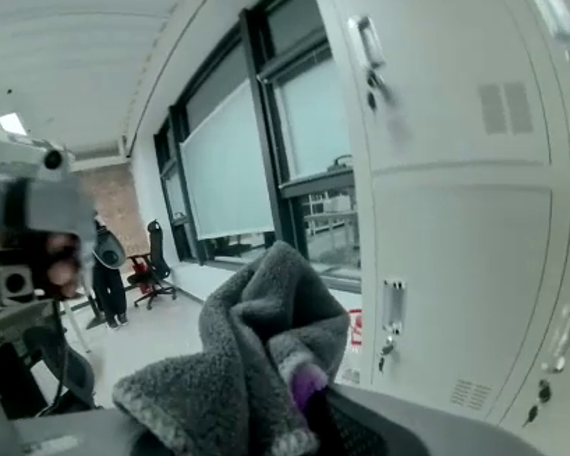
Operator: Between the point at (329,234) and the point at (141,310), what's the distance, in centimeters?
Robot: 262.4 centimeters
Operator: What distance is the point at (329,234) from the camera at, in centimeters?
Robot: 142.9 centimeters
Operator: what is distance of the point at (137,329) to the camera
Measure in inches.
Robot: 71.1 inches
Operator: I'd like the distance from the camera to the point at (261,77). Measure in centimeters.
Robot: 136.4 centimeters
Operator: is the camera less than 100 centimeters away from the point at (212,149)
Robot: nope
